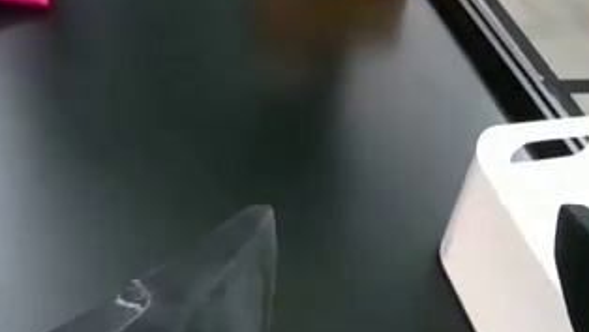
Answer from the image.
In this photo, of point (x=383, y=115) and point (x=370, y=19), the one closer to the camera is point (x=383, y=115).
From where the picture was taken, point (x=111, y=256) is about 12.3 in away.
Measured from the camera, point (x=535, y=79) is 17.8 in away.
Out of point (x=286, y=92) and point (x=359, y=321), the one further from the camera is point (x=286, y=92).
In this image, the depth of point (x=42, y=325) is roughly 11.2 in.
